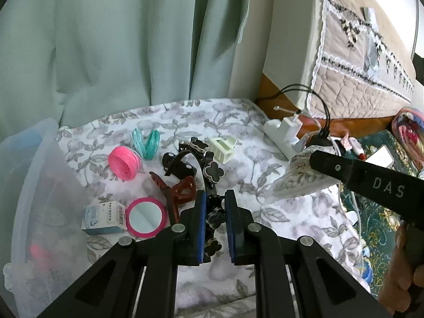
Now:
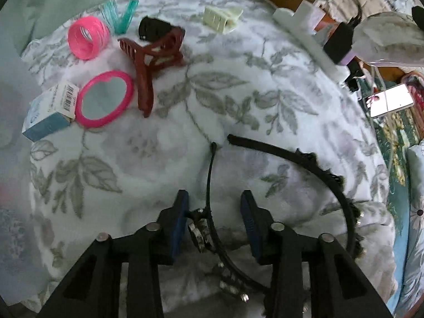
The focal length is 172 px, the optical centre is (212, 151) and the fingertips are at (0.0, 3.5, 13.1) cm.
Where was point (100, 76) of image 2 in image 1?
[139, 200]
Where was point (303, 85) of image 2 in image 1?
[281, 199]
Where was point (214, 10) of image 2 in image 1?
[216, 144]
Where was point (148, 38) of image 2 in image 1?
[170, 172]
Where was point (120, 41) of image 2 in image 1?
[151, 175]
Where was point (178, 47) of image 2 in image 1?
[193, 186]
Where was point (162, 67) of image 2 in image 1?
[184, 201]
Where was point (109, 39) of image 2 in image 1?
[140, 166]
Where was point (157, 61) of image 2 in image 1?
[180, 196]
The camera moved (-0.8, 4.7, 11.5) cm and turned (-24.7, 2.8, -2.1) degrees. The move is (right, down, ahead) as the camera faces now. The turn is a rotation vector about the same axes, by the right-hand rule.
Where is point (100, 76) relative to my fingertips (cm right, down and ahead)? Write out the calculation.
In image 1: (139, 200)
Lens distortion: too large to triangulate
Estimated depth ~ 15.2 cm
Right of the camera ~ -13.0 cm
Down from the camera ~ -8.5 cm
Offset = (right, down, depth) - fingertips = (-13.0, -8.5, 15.2) - (0.0, 3.5, 13.1) = (-13.0, -12.0, 2.1) cm
Between the fingers? no
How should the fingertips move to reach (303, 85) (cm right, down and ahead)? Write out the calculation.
In image 1: (281, 199)
Lens distortion: too large to triangulate
Estimated depth ~ 18.3 cm
Right of the camera ~ 11.4 cm
Down from the camera ~ -8.2 cm
Offset = (right, down, depth) - fingertips = (11.4, -8.2, 18.3) - (0.0, 3.5, 13.1) = (11.4, -11.7, 5.2) cm
Between the fingers? no
